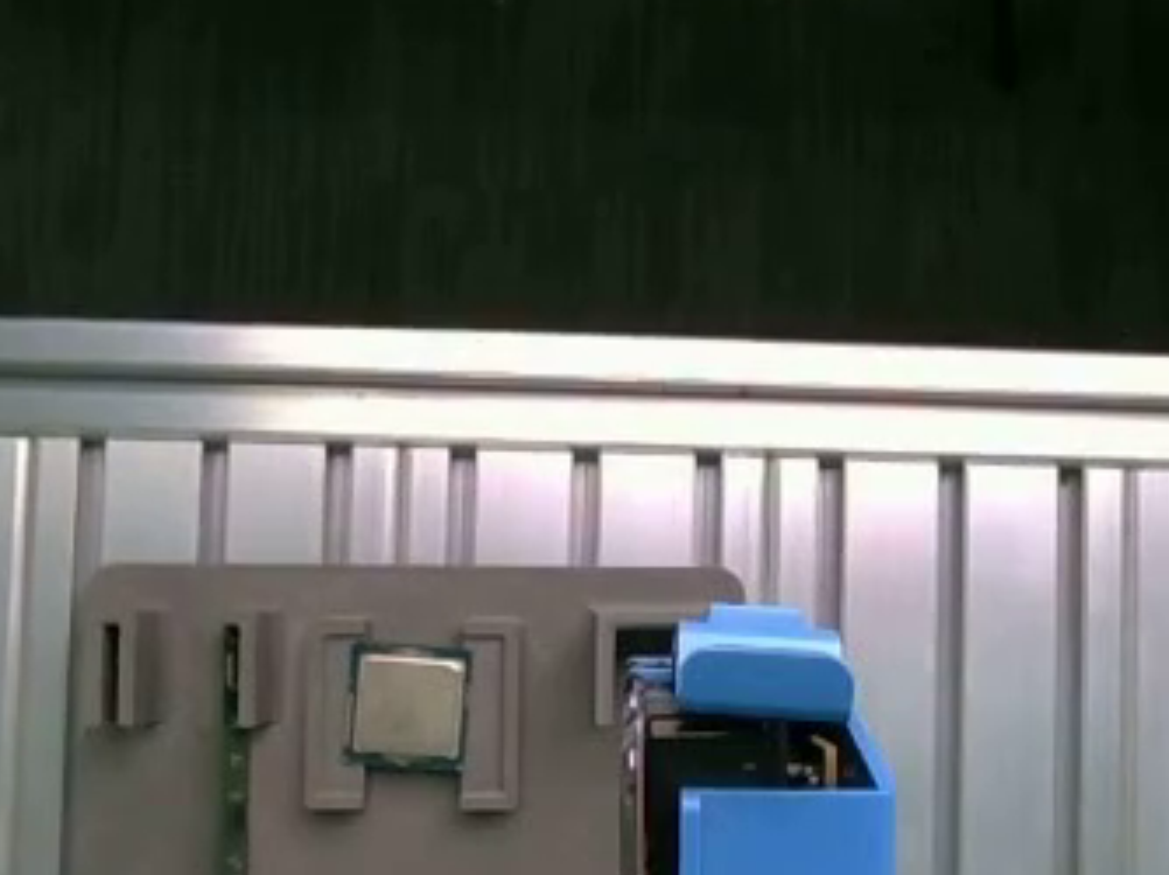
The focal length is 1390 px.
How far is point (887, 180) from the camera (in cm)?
127.5
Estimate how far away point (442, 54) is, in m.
1.265
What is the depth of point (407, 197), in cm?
125.6
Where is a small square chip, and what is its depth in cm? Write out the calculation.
Location: (407, 691)
Edge pixels: (403, 766), (409, 647)
Size in pixels = √((409 - 403)² + (766 - 647)²) = 119 px
Real size ≈ 3.6 cm
Distance from the camera = focal length · real size / size in pixels = 1390 · 3.6 / 119 = 42.1 cm
